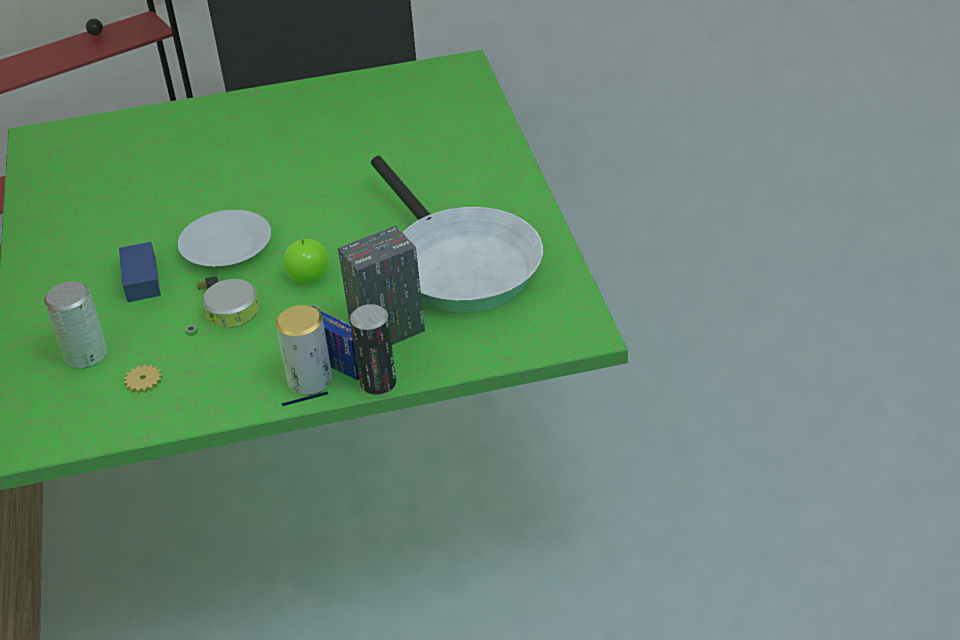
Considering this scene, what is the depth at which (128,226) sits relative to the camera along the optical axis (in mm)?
2312

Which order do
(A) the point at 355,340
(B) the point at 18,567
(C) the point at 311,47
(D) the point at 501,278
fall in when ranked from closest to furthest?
1. (A) the point at 355,340
2. (D) the point at 501,278
3. (B) the point at 18,567
4. (C) the point at 311,47

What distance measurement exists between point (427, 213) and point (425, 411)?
0.693m

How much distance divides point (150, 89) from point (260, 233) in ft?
5.866

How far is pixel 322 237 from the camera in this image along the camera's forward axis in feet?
7.405

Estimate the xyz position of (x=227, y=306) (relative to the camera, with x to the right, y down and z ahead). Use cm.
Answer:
(-38.8, -2.1, 207.7)

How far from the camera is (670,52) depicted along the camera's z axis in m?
3.862

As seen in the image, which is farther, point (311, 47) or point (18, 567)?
point (311, 47)

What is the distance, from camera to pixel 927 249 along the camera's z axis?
311.8 cm

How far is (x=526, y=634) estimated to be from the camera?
93.12 inches

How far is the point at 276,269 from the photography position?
86.52 inches

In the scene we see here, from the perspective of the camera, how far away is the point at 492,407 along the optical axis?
2801mm

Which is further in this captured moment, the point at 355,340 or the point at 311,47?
the point at 311,47

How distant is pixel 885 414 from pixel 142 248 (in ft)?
4.906

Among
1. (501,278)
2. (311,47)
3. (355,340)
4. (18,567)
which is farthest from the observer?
(311,47)

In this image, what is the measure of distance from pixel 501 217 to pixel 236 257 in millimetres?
440

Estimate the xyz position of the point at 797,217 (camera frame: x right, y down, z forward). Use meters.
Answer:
(0.761, -0.246, 3.238)

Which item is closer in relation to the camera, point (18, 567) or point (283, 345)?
point (283, 345)

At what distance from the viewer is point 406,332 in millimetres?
2040

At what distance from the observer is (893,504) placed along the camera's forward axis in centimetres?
254.3

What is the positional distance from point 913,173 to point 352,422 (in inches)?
61.37

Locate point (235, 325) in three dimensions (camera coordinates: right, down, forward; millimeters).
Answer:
(-378, 8, 2086)

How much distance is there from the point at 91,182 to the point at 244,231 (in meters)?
0.347
